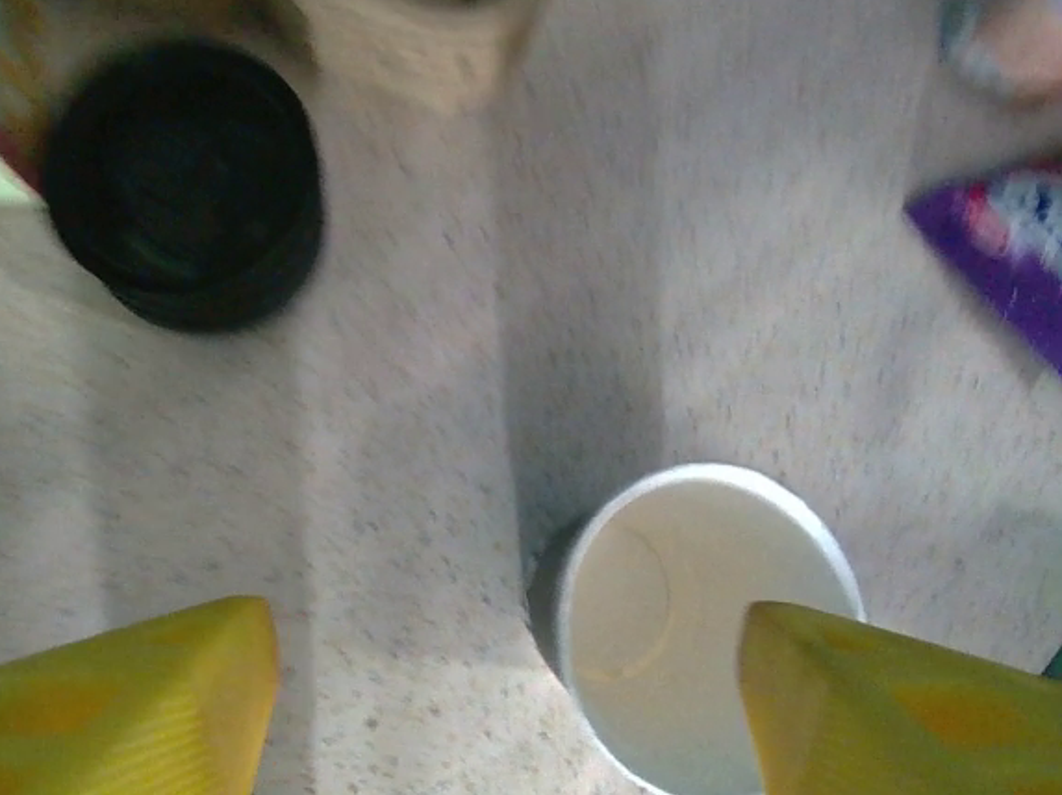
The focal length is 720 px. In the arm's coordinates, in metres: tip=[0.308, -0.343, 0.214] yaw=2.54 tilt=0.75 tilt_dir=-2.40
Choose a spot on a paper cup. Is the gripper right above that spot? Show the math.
Paper cup: at (640, 593)
Spot straight below the gripper: (401, 585)
Gap right in the picture ≈ 0.098 m
Gap up in the picture ≈ -0.003 m
Picture right, in the arm's axes = (cos(yaw), sin(yaw)) = (cos(2.54), sin(2.54)) = (-0.824, 0.566)
Picture up, in the arm's axes = (-sin(yaw), cos(yaw)) = (-0.566, -0.824)
Move = gap right × picture right + gap up × picture up = 0.098 × (-0.824, 0.566) + (-0.003) × (-0.566, -0.824) = (-0.079, 0.058) m
Goal = tip + move = (0.308, -0.343) + (-0.079, 0.058) = (0.229, -0.285) m
Length of the move = √((-0.079)² + 0.058²) = 0.098 m
Lined up (within 0.02 m)? 0.098 ≥ 0.02, so no
